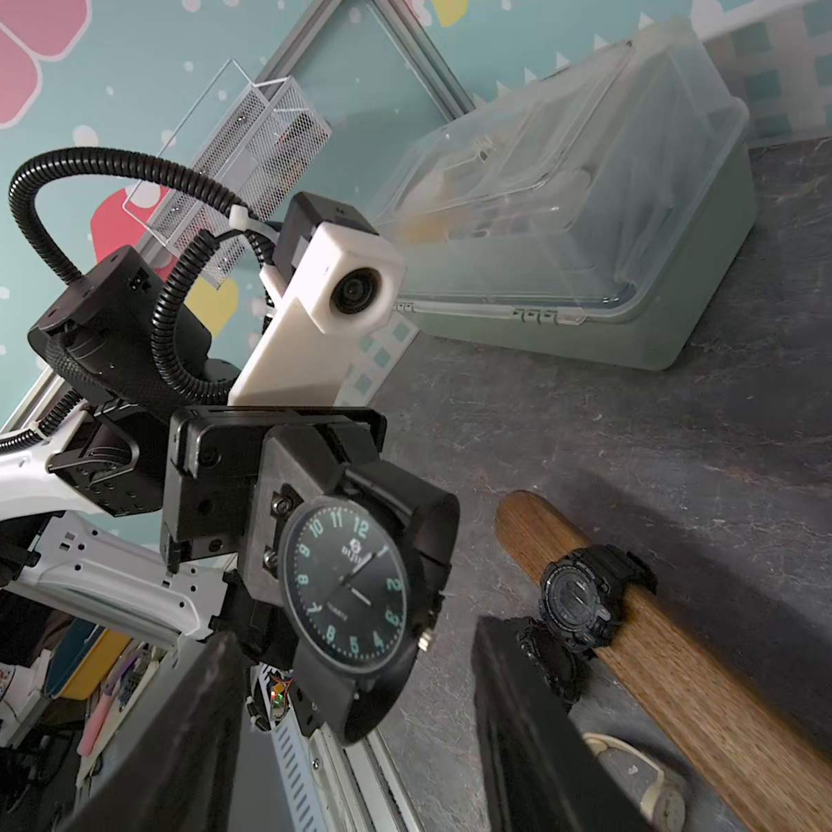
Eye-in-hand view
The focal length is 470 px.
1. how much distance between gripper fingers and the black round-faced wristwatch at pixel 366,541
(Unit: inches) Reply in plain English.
The Euclidean distance from the gripper fingertips to the black round-faced wristwatch at pixel 366,541 is 2.2in.
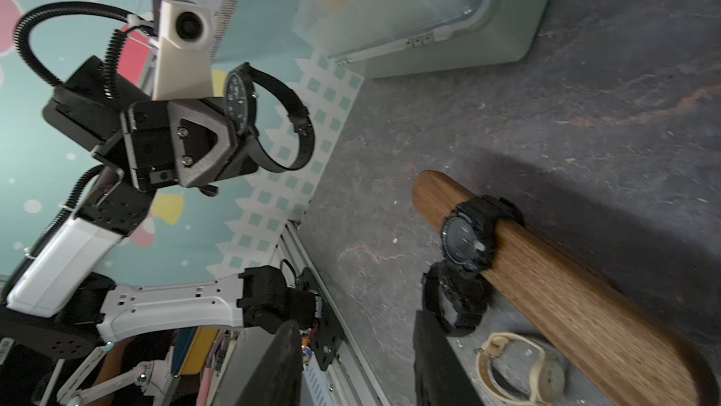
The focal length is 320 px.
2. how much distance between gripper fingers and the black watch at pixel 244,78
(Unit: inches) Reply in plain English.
The Euclidean distance from the gripper fingertips to the black watch at pixel 244,78 is 6.5in.
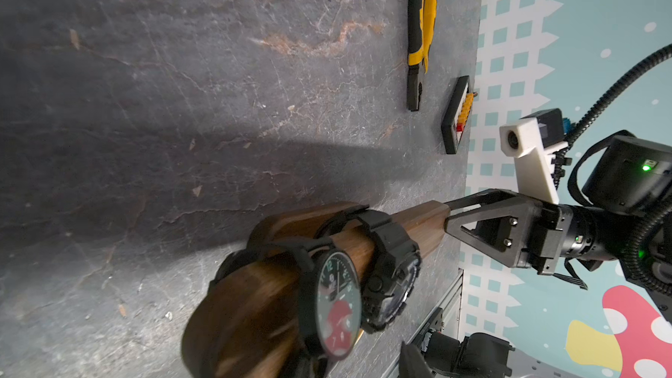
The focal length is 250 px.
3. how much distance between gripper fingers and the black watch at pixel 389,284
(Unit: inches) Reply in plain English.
The Euclidean distance from the gripper fingertips to the black watch at pixel 389,284 is 1.9in.
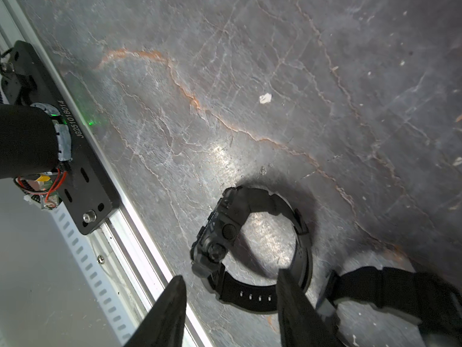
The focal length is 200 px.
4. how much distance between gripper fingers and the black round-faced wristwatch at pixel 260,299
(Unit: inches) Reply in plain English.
The Euclidean distance from the gripper fingertips to the black round-faced wristwatch at pixel 260,299 is 2.7in.
